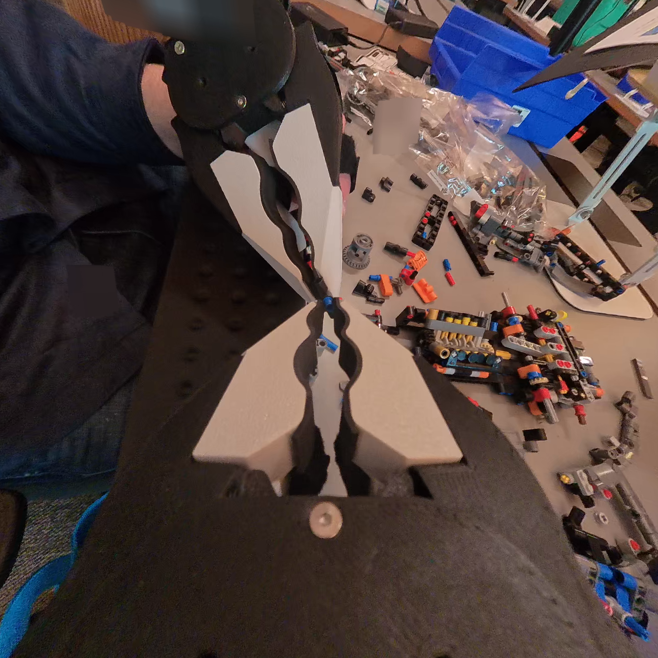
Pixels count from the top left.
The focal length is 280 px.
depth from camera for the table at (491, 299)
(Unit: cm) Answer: 30.4 cm
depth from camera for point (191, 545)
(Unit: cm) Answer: 4.6 cm
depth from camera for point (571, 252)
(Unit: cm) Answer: 36.1 cm
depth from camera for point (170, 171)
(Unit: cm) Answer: 35.7 cm
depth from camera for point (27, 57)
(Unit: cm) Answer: 22.0 cm
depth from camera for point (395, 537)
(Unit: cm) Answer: 4.7 cm
